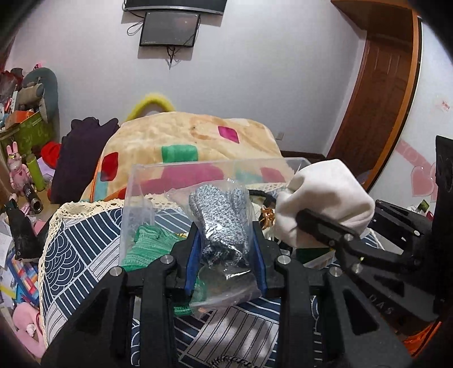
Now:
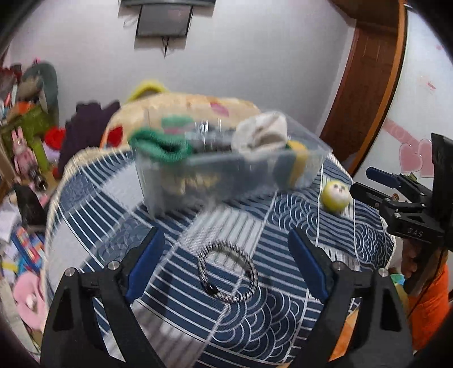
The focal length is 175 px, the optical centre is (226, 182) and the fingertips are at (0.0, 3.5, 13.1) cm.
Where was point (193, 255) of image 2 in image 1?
[202, 363]
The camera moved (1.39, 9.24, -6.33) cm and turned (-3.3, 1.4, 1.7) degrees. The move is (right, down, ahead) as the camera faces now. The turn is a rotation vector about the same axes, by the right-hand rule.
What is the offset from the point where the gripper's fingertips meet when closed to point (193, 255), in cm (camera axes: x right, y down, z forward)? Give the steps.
In image 1: (202, 363)
Lens distortion: too large to triangulate
Depth ≈ 16.4 cm
Right of the camera ≈ -3.4 cm
Down from the camera ≈ 7.4 cm
Offset = (right, down, depth) - fingertips = (-3.4, 7.4, 16.4) - (0.0, 3.5, 13.1) = (-3.4, 3.9, 3.3) cm
If I closed now, would that point be between the fingertips? no
